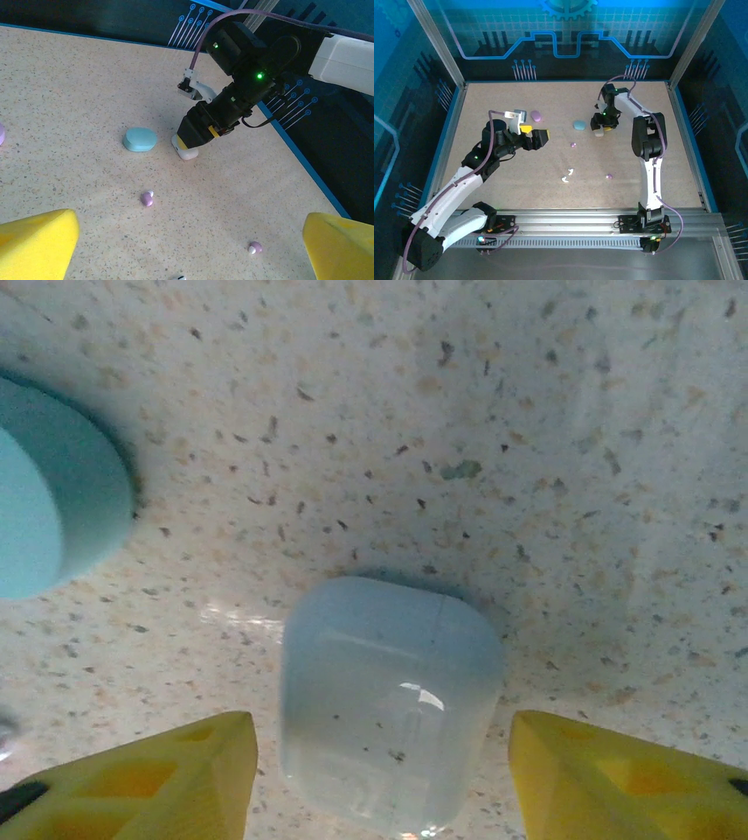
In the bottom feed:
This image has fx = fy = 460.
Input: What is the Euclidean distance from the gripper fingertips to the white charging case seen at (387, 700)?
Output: 9 millimetres
